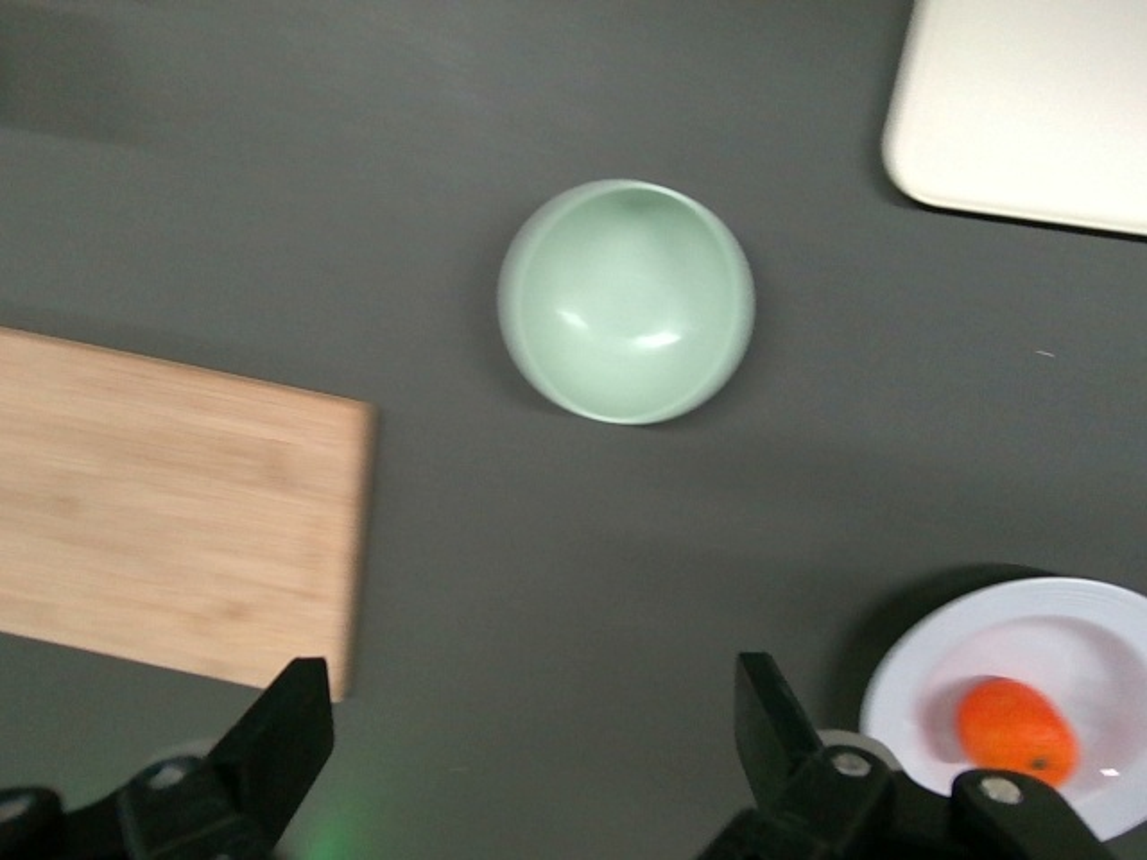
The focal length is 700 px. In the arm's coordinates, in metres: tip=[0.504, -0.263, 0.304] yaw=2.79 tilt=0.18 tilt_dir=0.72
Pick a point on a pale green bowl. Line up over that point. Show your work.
Pale green bowl: at (628, 282)
Where the gripper would land: (604, 416)
Offset right in the image ≈ 0.016 m
Offset up in the image ≈ 0.088 m
Image right, in the arm's axes = (cos(yaw), sin(yaw)) = (cos(2.79), sin(2.79)) = (-0.939, 0.344)
Image up, in the arm's axes = (-sin(yaw), cos(yaw)) = (-0.344, -0.939)
Move = offset right × image right + offset up × image up = 0.016 × (-0.939, 0.344) + 0.088 × (-0.344, -0.939) = (-0.045, -0.077) m
Goal = tip + move = (0.504, -0.263) + (-0.045, -0.077) = (0.459, -0.340) m
Length of the move = √((-0.045)² + (-0.077)²) = 0.089 m
Already lined up (within 0.02 m)? 0.089 ≥ 0.02, so no
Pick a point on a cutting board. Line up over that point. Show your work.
Cutting board: at (181, 502)
Where the gripper would land: (604, 416)
Offset right in the image ≈ -0.302 m
Offset up in the image ≈ -0.061 m
Image right, in the arm's axes = (cos(yaw), sin(yaw)) = (cos(2.79), sin(2.79)) = (-0.939, 0.344)
Image up, in the arm's axes = (-sin(yaw), cos(yaw)) = (-0.344, -0.939)
Move = offset right × image right + offset up × image up = -0.302 × (-0.939, 0.344) + (-0.061) × (-0.344, -0.939) = (0.305, -0.047) m
Goal = tip + move = (0.504, -0.263) + (0.305, -0.047) = (0.809, -0.310) m
Length of the move = √(0.305² + (-0.047)²) = 0.309 m
Already lined up (within 0.02 m)? 0.309 ≥ 0.02, so no
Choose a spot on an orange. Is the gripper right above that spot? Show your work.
Orange: at (1009, 726)
Where the gripper would land: (604, 416)
Offset right in the image ≈ 0.266 m
Offset up in the image ≈ -0.197 m
Image right, in the arm's axes = (cos(yaw), sin(yaw)) = (cos(2.79), sin(2.79)) = (-0.939, 0.344)
Image up, in the arm's axes = (-sin(yaw), cos(yaw)) = (-0.344, -0.939)
Move = offset right × image right + offset up × image up = 0.266 × (-0.939, 0.344) + (-0.197) × (-0.344, -0.939) = (-0.182, 0.276) m
Goal = tip + move = (0.504, -0.263) + (-0.182, 0.276) = (0.322, 0.013) m
Length of the move = √((-0.182)² + 0.276²) = 0.331 m
Lined up (within 0.02 m)? 0.331 ≥ 0.02, so no
